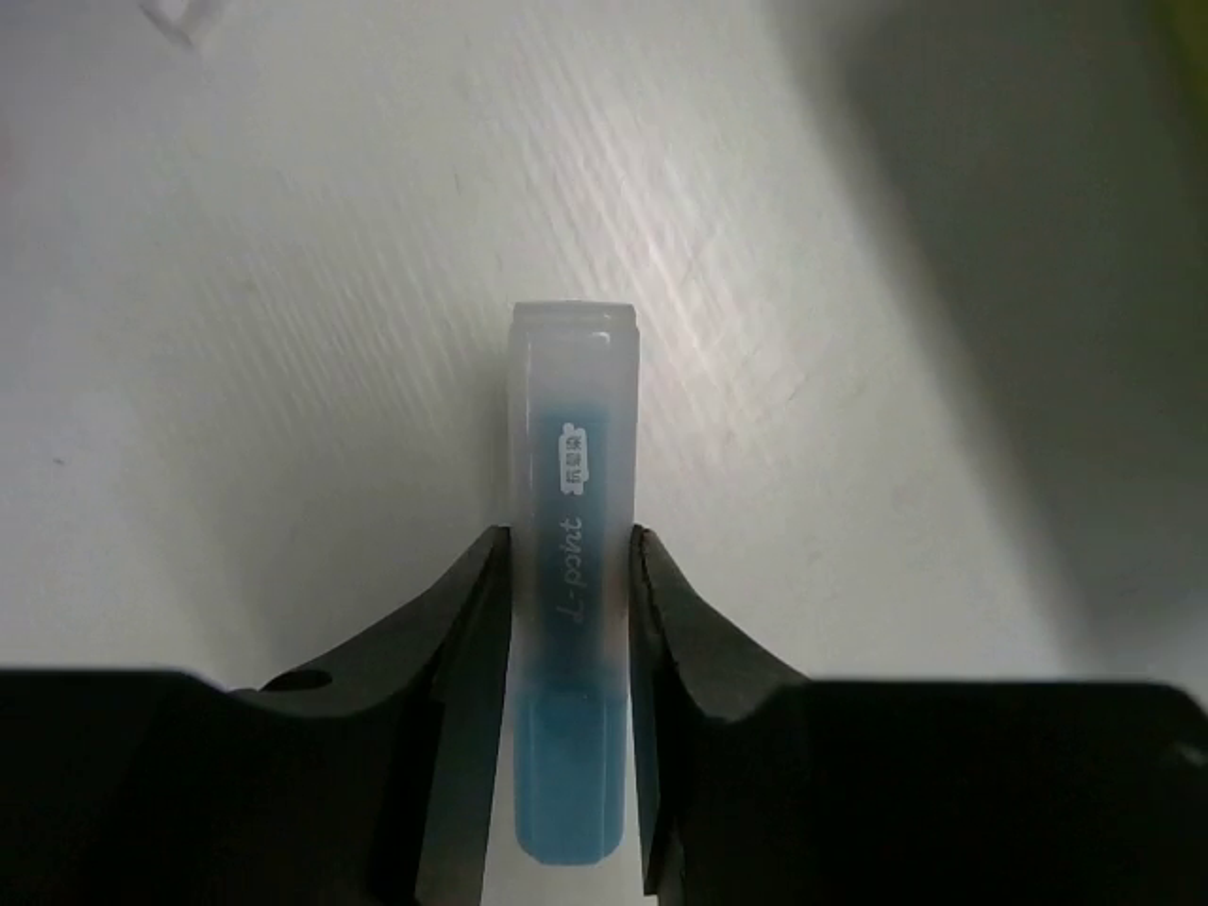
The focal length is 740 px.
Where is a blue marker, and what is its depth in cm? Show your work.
Pixel: (572, 382)
Endpoints: (573, 304), (573, 863)
Span in pixels = 863 - 304 = 559 px
Physical span ≈ 11.3 cm
Depth = focal length * physical span / span in pixels = 740 * 11.3 / 559 = 15.0 cm
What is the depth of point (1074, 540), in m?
0.225
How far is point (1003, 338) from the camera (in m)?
0.216
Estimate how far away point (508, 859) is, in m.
0.221
